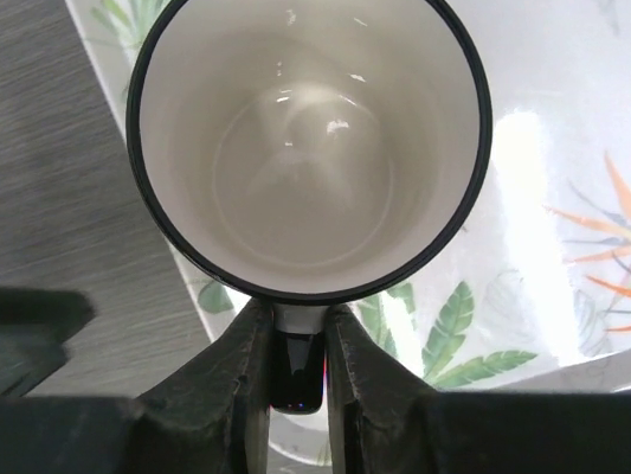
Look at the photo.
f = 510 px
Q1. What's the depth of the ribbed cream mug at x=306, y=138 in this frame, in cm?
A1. 14.8cm.

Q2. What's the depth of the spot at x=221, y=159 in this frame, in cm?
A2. 14.4cm.

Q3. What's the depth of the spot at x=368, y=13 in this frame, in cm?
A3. 12.7cm.

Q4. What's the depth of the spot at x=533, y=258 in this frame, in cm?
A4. 24.9cm.

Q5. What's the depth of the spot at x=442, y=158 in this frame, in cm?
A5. 13.1cm.

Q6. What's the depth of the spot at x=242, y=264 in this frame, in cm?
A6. 12.8cm.

